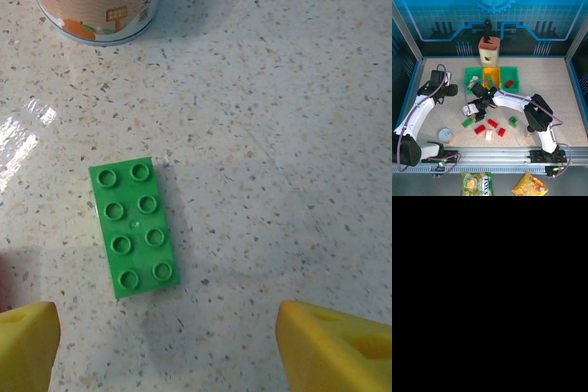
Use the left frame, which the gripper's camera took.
side-to-side offset of the round silver-topped tin at column 97, row 16 from fingertips
No need to be exact.
=> 0.04 m left
Would the gripper have to move left or right to meet the flat green brick at column 135, row 226?
=> left
How far should I advance the hand so its fingertips are level with the flat green brick at column 135, row 226? No need to be exact.
=> ~0.06 m
